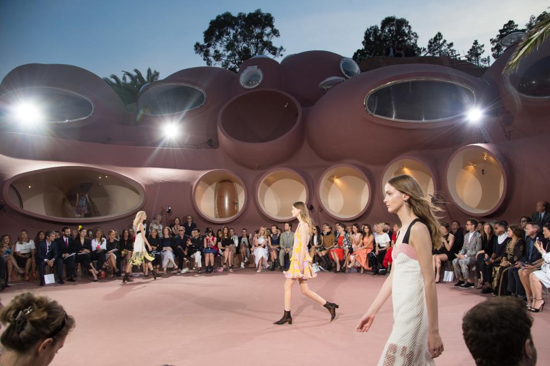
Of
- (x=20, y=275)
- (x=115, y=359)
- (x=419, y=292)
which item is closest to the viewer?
(x=419, y=292)

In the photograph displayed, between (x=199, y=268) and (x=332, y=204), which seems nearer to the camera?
(x=199, y=268)

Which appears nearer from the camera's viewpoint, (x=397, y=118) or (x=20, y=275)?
(x=20, y=275)

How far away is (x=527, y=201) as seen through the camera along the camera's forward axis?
34.6 ft

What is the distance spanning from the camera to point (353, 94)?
45.9ft

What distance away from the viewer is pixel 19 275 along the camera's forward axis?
35.4 ft

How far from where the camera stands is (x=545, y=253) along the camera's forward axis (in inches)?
258

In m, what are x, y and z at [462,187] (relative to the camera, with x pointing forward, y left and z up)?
(14.01, -6.68, -0.14)

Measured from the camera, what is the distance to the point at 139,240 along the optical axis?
9.86 metres

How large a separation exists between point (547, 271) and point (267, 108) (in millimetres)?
13123

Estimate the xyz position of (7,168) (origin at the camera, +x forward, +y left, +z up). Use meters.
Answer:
(12.84, 8.74, 0.49)

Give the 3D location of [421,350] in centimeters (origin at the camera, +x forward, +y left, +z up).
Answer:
(252, -94, -107)

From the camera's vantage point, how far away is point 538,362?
413cm

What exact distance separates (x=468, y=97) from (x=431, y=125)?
1.74m

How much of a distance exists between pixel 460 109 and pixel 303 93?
758cm

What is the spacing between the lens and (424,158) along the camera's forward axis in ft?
44.1

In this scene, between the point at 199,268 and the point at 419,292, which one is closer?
the point at 419,292

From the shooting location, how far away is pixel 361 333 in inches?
207

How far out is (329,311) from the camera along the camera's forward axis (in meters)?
6.19

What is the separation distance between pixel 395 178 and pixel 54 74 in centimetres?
1806

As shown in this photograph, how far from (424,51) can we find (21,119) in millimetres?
32868

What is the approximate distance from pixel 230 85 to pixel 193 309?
47.1ft

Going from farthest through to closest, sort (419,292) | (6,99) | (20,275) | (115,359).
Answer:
(6,99), (20,275), (115,359), (419,292)
